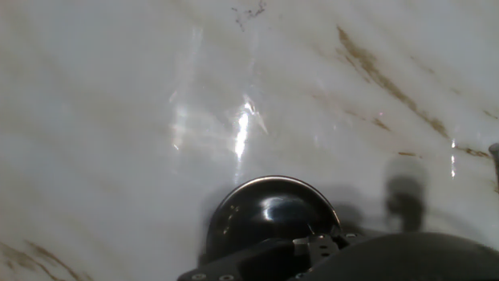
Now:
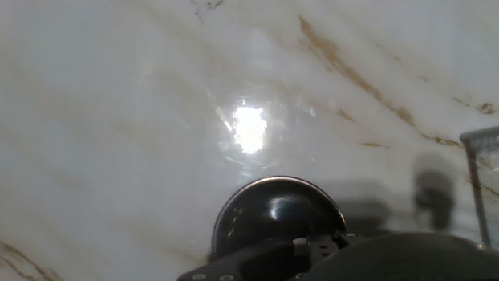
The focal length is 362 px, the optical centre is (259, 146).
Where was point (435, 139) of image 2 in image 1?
[465, 150]
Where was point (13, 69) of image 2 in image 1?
[50, 68]
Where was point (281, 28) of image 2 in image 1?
[320, 37]
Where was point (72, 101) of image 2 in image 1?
[111, 103]
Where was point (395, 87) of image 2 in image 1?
[428, 98]
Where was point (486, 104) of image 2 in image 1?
out of view
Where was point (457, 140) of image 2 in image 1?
[486, 151]
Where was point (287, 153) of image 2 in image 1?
[323, 160]
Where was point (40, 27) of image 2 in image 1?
[79, 27]
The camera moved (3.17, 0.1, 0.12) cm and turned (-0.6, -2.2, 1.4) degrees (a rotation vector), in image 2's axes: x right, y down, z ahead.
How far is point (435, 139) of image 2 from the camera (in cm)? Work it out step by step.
Match in image 1: (465, 150)
Lens distortion: small
With the camera's turn undone = (465, 150) rotated by (0.6, 2.2, -1.4) degrees = (484, 141)
Parallax in x = 484 - 435 = 49 px
Pixels from centre = 484 - 259 = 225 px
Depth = (focal length * move right - pixels from centre * move ahead) / parallax = (362 * 3.17 - 225 * 0.12) / 49 = (1147.54 - 27) / 49 = 1120.54 / 49 = 22.9 cm
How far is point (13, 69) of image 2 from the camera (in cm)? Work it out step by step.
Match in image 1: (50, 68)
Lens distortion: small
With the camera's turn undone = (50, 68) rotated by (0.6, 2.2, -1.4) degrees = (66, 71)
Parallax in x = 66 - 13 = 53 px
Pixels from centre = 66 - 259 = -193 px
Depth = (focal length * move right - pixels from centre * move ahead) / parallax = (362 * 3.17 - (-193) * 0.12) / 53 = (1147.54 - (-23.16)) / 53 = 1170.7 / 53 = 22.1 cm
